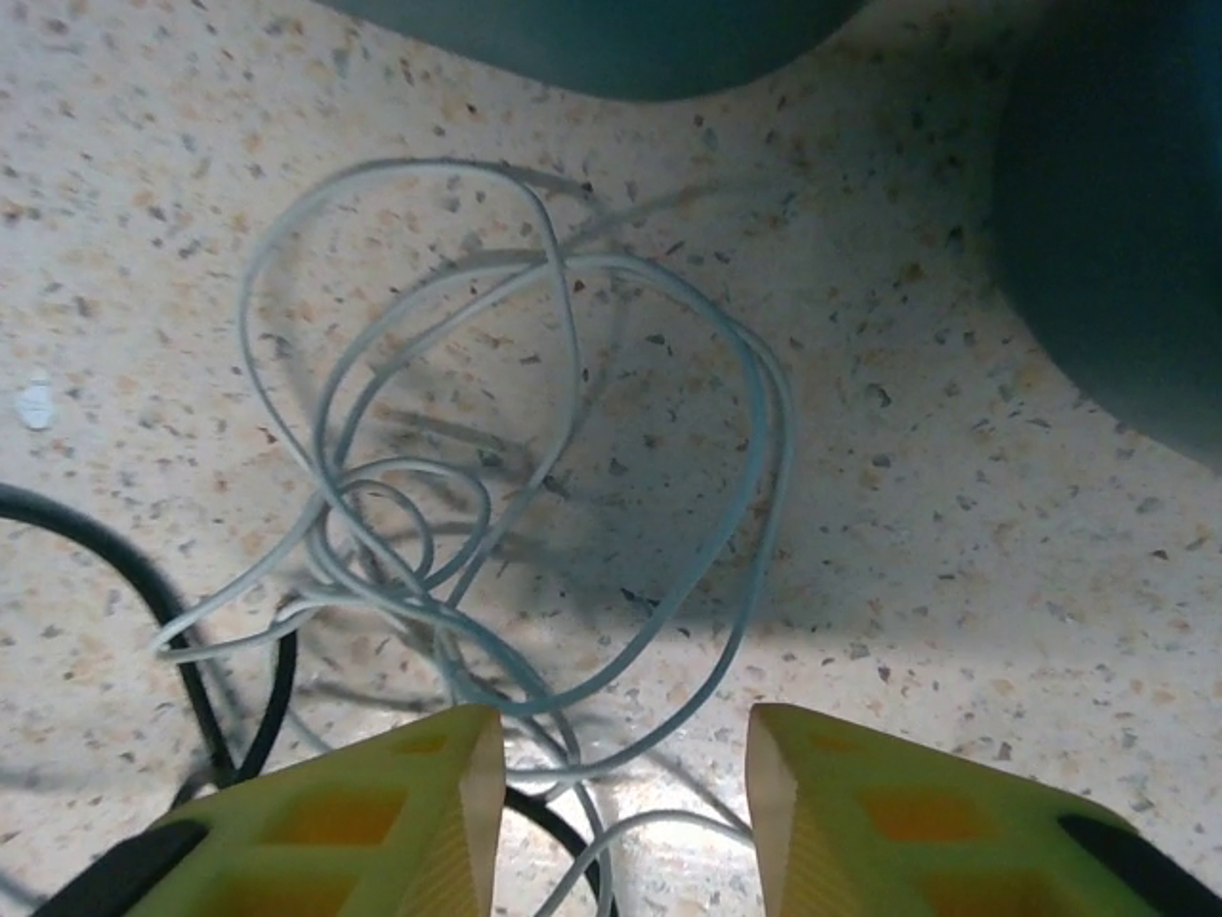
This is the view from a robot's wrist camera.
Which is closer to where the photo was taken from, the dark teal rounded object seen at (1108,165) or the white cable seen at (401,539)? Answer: dark teal rounded object
